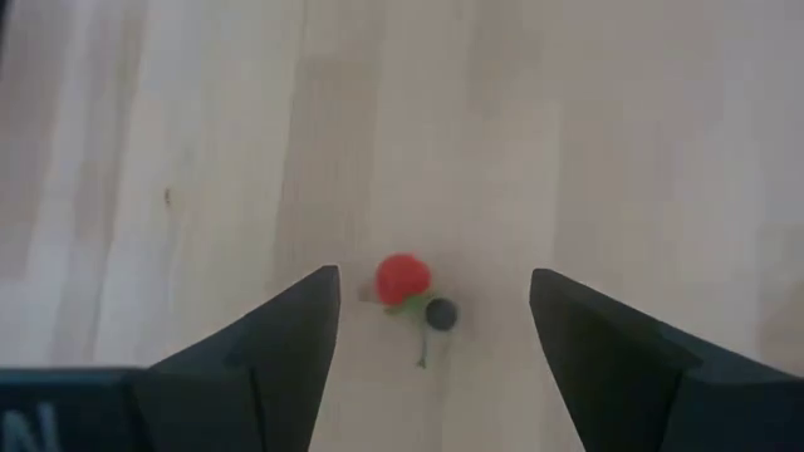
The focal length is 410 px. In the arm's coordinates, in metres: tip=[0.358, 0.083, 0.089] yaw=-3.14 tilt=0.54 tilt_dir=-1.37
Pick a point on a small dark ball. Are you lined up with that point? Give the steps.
Small dark ball: pixel (442, 309)
Spot straight below the gripper: (445, 293)
Gap right in the image ≈ -0.001 m
Gap up in the image ≈ -0.008 m
Image right, in the arm's axes = (cos(yaw), sin(yaw)) = (cos(-3.14), sin(-3.14)) = (-1.000, -0.002)
Image up, in the arm's axes = (-sin(yaw), cos(yaw)) = (0.002, -1.000)
Move = gap right × image right + gap up × image up = -0.001 × (-1.000, -0.002) + (-0.008) × (0.002, -1.000) = (0.001, 0.008) m
Goal = tip + move = (0.358, 0.083) + (0.001, 0.008) = (0.359, 0.091) m
Length of the move = √(0.001² + 0.008²) = 0.008 m
Lined up (within 0.02 m)? 0.008 < 0.02, so yes
